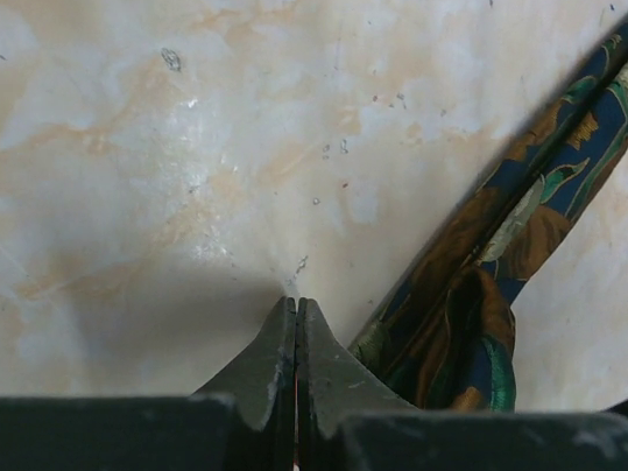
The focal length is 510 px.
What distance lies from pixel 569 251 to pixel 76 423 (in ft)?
0.84

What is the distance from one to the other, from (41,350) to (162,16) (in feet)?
0.27

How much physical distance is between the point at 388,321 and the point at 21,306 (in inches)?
4.43

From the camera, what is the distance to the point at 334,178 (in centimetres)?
15.5

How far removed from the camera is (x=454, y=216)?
7.57 inches

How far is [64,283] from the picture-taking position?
11.4 centimetres

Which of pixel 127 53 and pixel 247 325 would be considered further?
pixel 247 325

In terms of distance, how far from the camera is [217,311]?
0.455ft

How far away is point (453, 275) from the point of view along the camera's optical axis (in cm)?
18.1

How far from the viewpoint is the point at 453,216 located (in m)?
0.19

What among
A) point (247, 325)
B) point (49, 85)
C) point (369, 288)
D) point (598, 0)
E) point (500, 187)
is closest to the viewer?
point (49, 85)

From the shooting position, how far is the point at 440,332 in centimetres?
17.0

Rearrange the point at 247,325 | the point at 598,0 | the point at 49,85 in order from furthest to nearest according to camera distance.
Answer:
the point at 598,0, the point at 247,325, the point at 49,85

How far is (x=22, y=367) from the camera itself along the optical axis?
0.364ft

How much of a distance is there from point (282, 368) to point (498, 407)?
84 mm

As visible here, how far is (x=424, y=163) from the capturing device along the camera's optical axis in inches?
7.02

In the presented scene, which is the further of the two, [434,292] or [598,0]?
[598,0]

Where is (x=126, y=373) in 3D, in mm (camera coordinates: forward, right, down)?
(126, -48, 35)

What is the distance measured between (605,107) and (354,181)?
132mm

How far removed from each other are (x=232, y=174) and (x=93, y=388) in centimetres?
6.5

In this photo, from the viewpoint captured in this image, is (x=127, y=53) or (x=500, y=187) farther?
(x=500, y=187)

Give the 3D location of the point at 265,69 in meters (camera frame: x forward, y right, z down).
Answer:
(0.135, -0.013, -0.044)

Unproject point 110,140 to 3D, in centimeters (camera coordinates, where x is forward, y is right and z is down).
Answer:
(11.5, -4.7, -2.2)
